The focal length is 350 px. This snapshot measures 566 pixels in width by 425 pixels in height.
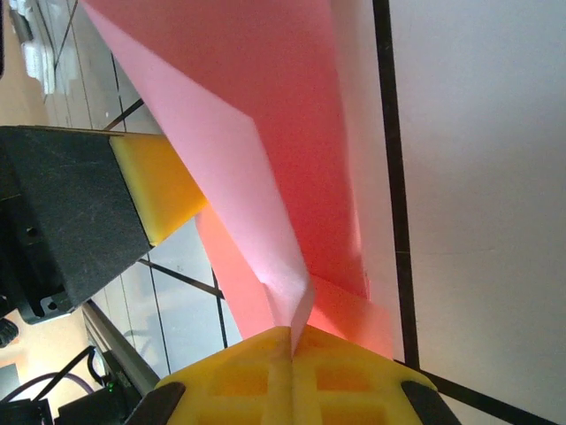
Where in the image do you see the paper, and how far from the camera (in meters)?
(292, 168), 0.102 meters

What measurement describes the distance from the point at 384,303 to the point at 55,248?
0.10 m

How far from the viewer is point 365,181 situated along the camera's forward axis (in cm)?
8.4

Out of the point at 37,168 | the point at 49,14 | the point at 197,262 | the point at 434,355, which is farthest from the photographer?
the point at 49,14

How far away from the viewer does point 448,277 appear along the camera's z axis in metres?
0.07

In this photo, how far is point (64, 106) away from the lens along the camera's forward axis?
39.8cm

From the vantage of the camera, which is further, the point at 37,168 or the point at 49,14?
the point at 49,14

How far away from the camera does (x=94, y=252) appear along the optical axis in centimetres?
10.8

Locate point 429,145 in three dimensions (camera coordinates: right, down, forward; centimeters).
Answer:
(2.9, -1.4, 7.0)

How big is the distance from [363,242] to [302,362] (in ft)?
0.11

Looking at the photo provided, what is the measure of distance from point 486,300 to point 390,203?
2.7cm

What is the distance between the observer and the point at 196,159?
11.4 cm

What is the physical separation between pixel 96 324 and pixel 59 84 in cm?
34.1

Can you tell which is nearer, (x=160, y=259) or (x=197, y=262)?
(x=197, y=262)

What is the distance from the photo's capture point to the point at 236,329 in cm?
15.4

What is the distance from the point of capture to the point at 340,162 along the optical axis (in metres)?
0.09

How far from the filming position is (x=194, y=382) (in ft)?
0.21

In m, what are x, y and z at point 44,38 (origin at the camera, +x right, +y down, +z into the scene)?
(-0.261, -0.195, 0.380)
